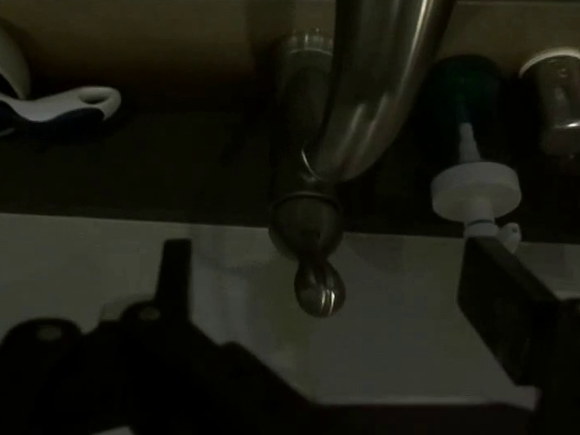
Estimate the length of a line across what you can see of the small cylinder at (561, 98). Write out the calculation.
True span: about 8.0 cm
Edge pixels: (548, 49), (577, 154)
Span in pixels = sqrt((577 - 548)^2 + (154 - 49)^2) = 109 px
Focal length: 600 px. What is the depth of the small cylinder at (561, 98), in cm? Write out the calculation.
Distance from the camera = focal length * true span / span in pixels = 600 * 8.0 / 109 = 44.0 cm
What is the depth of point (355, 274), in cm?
48.8
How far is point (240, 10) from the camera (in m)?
0.43
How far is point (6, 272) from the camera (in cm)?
50.3
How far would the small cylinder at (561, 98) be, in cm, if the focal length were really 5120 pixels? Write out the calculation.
Distance from the camera = focal length * true span / span in pixels = 5120 * 8.0 / 109 = 375.8 cm
